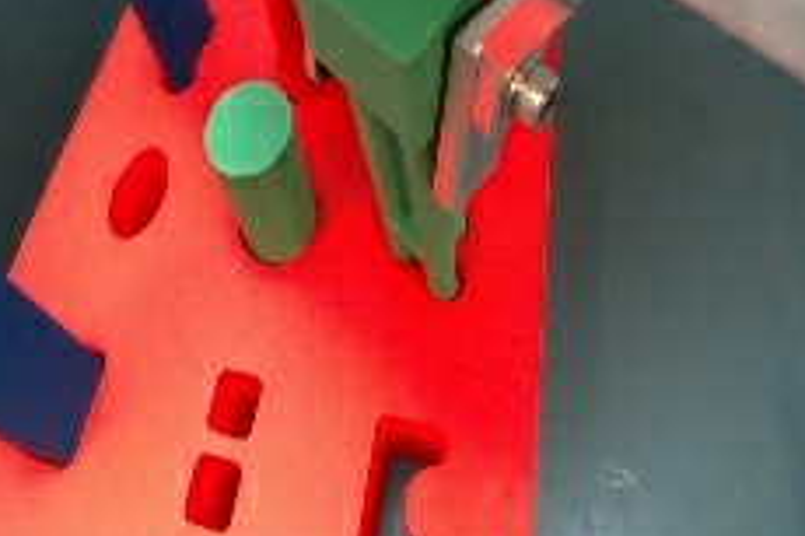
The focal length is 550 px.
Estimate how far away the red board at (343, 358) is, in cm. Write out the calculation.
Real span: about 22.6 cm
Endpoints: (28, 238), (535, 431)
Span in pixels = sqrt((535 - 28)^2 + (431 - 238)^2) = 542 px
Depth = focal length * real span / span in pixels = 550 * 22.6 / 542 = 22.9 cm
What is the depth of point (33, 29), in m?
0.308
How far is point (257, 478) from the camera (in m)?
0.198
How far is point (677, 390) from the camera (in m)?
0.240
